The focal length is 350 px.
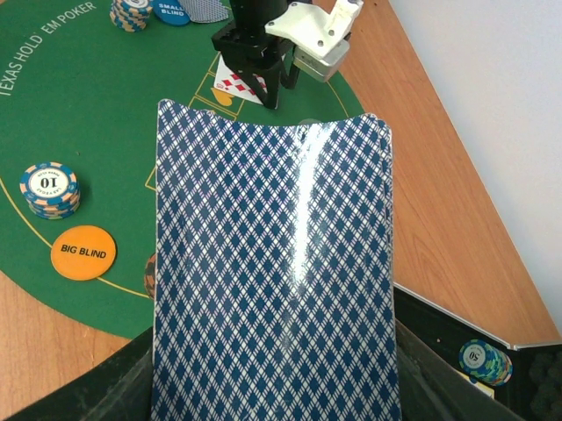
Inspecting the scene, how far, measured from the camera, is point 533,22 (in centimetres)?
49.1

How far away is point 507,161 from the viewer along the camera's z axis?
0.543 m

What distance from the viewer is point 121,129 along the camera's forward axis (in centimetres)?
35.4

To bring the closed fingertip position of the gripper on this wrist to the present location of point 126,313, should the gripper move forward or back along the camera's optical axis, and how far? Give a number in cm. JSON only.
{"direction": "forward", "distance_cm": 19.3}

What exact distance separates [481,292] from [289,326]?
0.485 metres

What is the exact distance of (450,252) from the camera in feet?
1.552

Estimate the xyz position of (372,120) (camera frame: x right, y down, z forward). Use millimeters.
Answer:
(24, -23, 90)

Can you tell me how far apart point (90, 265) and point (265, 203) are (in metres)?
0.266

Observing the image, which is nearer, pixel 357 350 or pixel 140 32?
pixel 357 350

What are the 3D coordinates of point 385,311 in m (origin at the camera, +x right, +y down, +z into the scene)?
(0.023, 0.023, 0.075)

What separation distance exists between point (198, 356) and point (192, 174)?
4.0cm

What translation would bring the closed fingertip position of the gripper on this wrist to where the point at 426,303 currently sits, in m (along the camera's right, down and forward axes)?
(0.162, 0.074, 0.288)

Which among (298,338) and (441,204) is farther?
(441,204)

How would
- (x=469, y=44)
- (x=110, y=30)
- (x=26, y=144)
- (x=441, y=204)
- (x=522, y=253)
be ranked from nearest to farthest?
(x=26, y=144)
(x=110, y=30)
(x=441, y=204)
(x=522, y=253)
(x=469, y=44)

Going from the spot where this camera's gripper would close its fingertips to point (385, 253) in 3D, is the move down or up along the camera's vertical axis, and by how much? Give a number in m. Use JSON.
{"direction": "up", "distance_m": 0.022}

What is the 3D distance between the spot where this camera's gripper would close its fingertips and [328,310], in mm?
25

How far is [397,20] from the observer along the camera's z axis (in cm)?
68.0

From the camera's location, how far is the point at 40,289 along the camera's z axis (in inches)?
10.69

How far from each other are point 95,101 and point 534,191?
0.606m

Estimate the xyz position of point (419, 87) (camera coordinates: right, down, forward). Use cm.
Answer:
(24.8, -21.8, 61.1)

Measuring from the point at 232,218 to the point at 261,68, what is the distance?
0.312 m

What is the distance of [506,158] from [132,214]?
0.555 m

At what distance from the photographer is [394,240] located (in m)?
0.442

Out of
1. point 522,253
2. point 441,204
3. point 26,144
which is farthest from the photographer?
point 522,253

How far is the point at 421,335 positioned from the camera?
1.268 feet

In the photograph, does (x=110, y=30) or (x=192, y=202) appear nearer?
(x=192, y=202)

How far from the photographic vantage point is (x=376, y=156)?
0.087 meters
